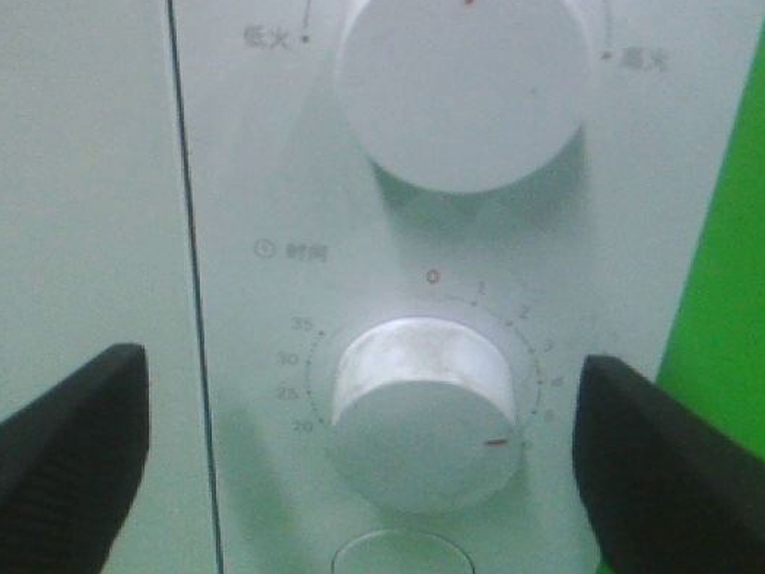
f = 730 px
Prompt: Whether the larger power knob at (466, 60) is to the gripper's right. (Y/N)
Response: Y

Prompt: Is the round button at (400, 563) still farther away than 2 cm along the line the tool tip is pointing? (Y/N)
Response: Y

